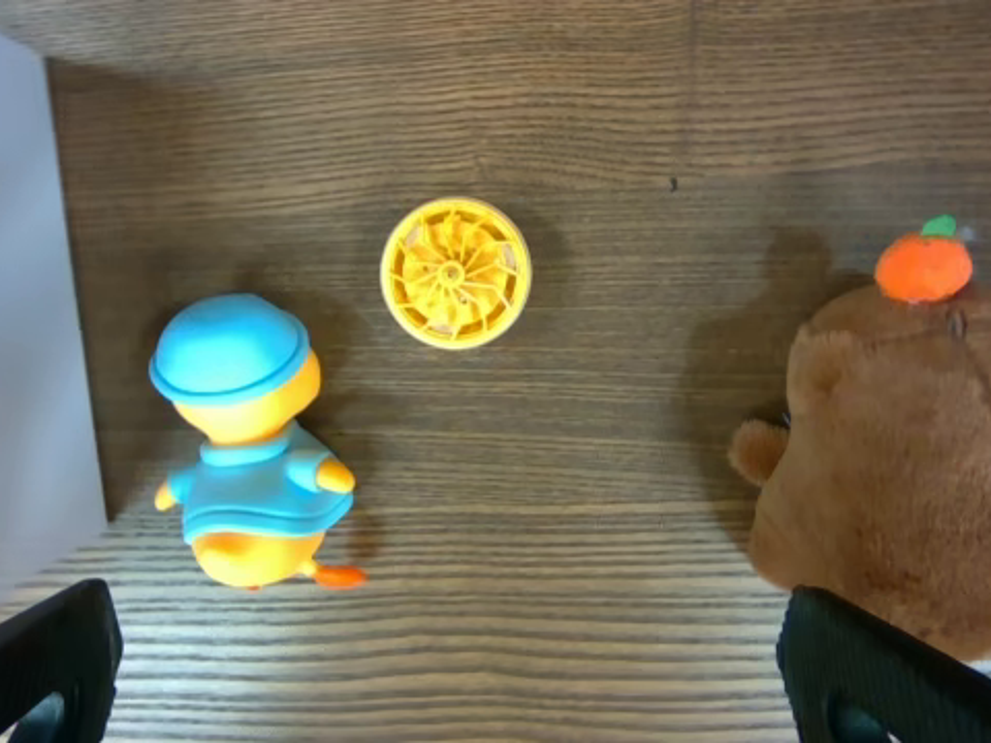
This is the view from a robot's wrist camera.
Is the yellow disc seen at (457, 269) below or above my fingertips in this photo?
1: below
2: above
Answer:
2: above
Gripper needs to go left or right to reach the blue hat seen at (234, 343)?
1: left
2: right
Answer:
1: left
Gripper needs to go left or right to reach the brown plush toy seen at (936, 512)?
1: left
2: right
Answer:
2: right
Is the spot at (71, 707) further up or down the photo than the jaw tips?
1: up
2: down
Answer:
2: down
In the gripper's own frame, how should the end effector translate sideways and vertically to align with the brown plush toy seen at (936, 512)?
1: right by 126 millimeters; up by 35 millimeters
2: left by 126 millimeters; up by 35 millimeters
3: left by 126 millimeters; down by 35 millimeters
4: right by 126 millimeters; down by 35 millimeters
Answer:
4: right by 126 millimeters; down by 35 millimeters
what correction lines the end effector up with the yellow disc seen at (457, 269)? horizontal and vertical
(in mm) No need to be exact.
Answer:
right by 0 millimeters; up by 8 millimeters
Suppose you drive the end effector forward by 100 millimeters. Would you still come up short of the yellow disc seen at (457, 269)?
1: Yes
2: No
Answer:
1: Yes
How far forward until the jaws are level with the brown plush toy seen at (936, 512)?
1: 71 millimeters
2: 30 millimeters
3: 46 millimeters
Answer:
1: 71 millimeters
